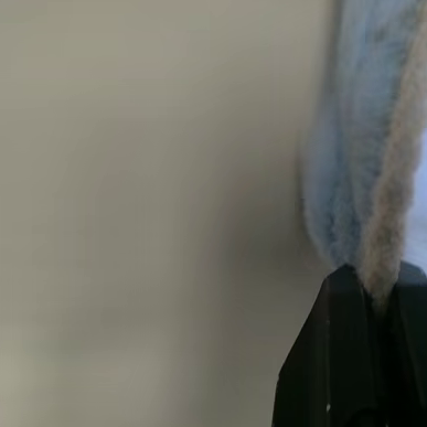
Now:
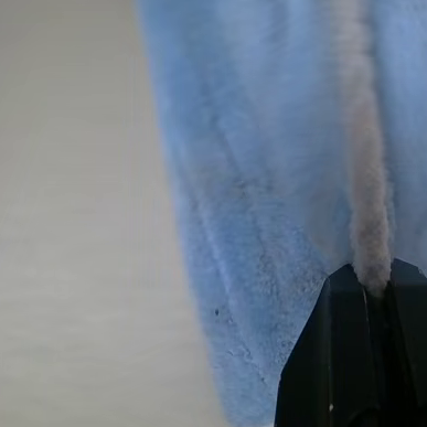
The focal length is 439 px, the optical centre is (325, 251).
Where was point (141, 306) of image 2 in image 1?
out of view
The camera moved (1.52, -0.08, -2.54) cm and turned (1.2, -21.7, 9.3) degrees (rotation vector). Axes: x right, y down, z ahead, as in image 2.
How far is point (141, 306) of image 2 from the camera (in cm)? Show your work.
In image 1: out of view, so can't triangulate
Depth: about 11.3 cm
